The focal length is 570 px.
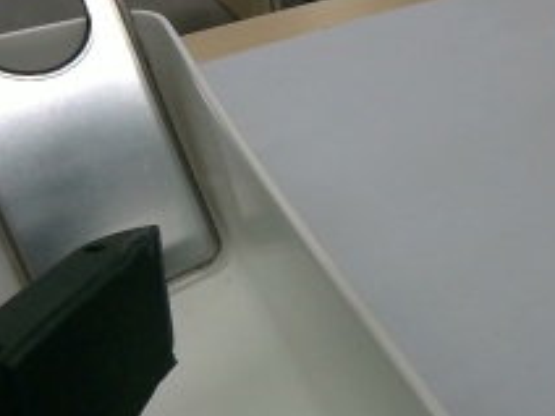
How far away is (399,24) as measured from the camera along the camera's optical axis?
457 millimetres

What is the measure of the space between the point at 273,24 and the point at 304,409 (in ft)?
1.269

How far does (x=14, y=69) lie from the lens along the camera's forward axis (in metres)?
0.265

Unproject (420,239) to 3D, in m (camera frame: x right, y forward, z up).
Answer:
(0.071, 0.276, -0.016)

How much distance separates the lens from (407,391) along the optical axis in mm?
117

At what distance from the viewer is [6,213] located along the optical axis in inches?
9.95

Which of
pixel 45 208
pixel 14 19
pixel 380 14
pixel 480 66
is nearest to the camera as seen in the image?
pixel 45 208

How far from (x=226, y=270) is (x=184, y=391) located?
0.062m

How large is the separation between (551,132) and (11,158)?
28.7 centimetres

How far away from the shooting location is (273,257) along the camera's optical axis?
0.198 metres

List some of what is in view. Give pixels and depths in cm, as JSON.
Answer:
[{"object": "phone case", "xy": [53, 113], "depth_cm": 26.0}, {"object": "tray", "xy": [263, 192], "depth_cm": 17.4}]

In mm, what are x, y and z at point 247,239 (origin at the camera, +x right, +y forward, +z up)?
(-11, 235, -13)

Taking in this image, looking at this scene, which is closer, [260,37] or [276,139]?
[276,139]

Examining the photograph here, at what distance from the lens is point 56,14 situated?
2.239m

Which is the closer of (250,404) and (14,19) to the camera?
(250,404)

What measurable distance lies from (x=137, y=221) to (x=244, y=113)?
0.134 metres

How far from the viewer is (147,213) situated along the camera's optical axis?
0.269 meters

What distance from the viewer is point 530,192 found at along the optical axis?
0.293 metres
